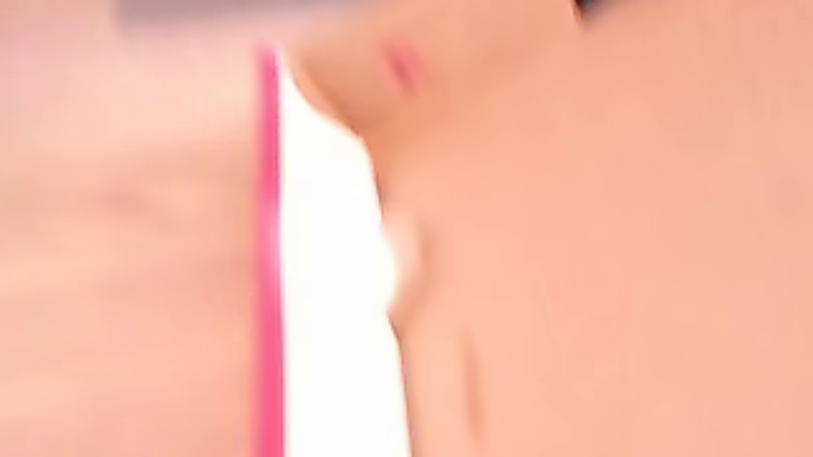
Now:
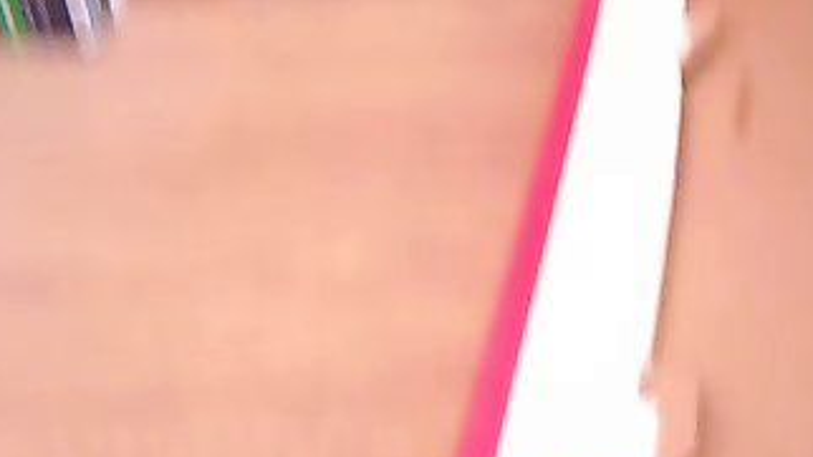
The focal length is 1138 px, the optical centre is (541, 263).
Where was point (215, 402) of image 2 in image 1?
out of view
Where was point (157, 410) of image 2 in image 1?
out of view
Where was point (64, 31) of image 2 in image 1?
out of view
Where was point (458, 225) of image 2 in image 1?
out of view
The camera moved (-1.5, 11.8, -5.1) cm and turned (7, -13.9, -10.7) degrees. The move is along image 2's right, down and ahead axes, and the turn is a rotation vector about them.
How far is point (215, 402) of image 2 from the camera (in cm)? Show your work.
Same point in image 1: out of view, so can't triangulate
Depth ≈ 27.6 cm
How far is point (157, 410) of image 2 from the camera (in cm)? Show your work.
Same point in image 1: out of view, so can't triangulate
Depth ≈ 27.3 cm
